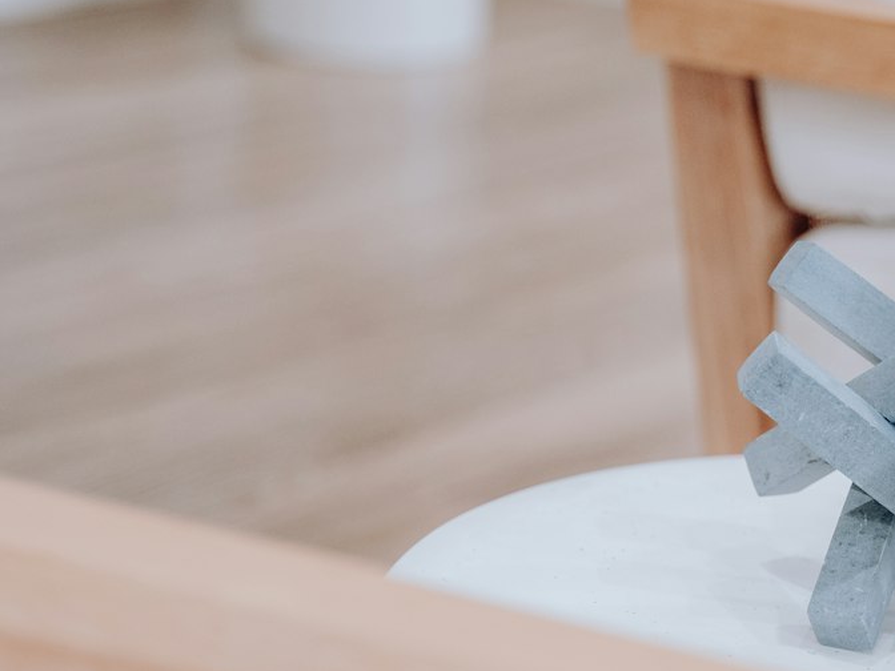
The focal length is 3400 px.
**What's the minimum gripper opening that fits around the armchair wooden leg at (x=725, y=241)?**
7cm

